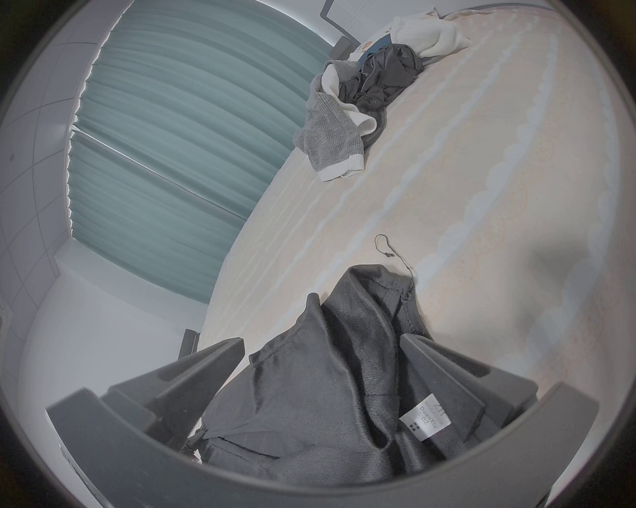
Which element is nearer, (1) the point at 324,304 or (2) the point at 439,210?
(2) the point at 439,210

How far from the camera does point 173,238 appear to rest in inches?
61.72

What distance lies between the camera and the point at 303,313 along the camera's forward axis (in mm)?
171

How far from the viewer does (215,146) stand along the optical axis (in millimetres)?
1153

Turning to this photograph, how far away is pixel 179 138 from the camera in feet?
3.337

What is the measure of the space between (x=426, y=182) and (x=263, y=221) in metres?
0.603

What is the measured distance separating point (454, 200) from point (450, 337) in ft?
0.304

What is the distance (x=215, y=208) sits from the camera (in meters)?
1.499

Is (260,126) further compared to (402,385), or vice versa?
(260,126)

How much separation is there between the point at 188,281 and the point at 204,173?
58.37 inches

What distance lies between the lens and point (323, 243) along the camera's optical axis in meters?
0.219

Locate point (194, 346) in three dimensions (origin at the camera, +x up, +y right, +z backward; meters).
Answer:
(-1.192, -1.605, -1.772)

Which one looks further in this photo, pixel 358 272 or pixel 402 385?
pixel 358 272

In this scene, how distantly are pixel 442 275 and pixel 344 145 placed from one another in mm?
228

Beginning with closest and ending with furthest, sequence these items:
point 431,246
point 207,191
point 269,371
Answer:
point 431,246 → point 269,371 → point 207,191

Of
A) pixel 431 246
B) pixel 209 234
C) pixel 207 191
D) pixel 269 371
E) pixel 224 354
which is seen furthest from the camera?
pixel 209 234

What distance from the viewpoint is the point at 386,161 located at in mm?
185

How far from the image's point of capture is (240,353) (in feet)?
0.276

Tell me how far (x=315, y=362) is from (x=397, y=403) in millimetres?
73

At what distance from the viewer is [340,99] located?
0.224 metres

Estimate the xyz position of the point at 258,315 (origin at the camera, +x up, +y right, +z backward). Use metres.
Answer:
(-0.111, -0.107, -0.293)

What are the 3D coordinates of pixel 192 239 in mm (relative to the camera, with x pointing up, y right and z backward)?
(162, -1381, -1639)

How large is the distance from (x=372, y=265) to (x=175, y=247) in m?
2.274
